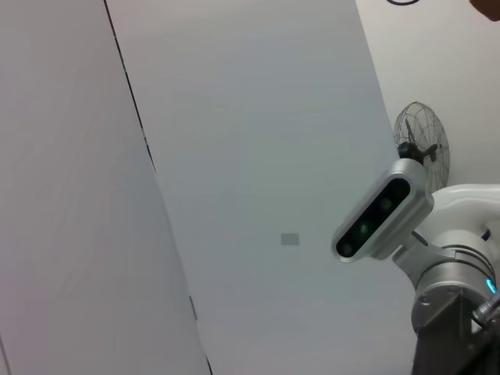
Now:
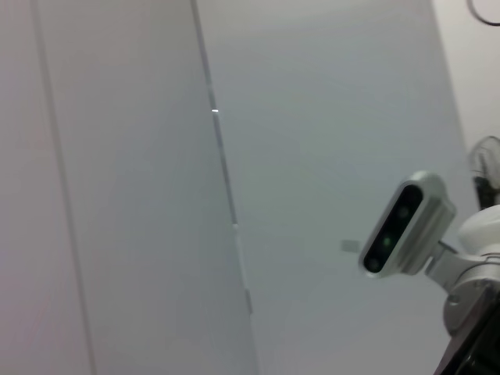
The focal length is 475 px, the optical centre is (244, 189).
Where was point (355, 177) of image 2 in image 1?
[289, 167]
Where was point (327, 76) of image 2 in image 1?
[252, 65]
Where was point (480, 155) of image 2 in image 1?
[406, 120]
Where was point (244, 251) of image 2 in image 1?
[184, 252]
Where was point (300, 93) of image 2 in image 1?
[226, 84]
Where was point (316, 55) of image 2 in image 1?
[238, 44]
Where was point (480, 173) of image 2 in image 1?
[406, 139]
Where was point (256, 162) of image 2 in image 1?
[188, 159]
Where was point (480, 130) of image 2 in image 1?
[404, 96]
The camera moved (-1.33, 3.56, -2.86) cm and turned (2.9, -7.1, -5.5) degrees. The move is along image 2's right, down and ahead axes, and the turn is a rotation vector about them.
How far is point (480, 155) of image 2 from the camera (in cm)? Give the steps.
Same point in image 1: (406, 120)
Lens distortion: small
With the camera's turn undone = (406, 120) rotated by (-2.9, 7.1, 5.5) degrees = (479, 161)
Shift in y = 161 - 155 = 6 px, too small to triangulate
Depth by eye ≈ 232.8 cm
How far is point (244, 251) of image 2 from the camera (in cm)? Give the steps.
Same point in image 1: (184, 252)
Lens distortion: small
With the camera's turn undone = (184, 252) rotated by (-2.9, 7.1, 5.5) degrees = (236, 273)
Shift in y = 273 - 251 = 22 px
Pixels from centre = 273 - 189 = 84 px
Depth = (focal length × move down - pixels from centre × move ahead) / shift = (475 × 3.56 - 84 × (-2.86)) / 22 = (1691 - (-240.24)) / 22 = 1931.24 / 22 = 87.8 cm
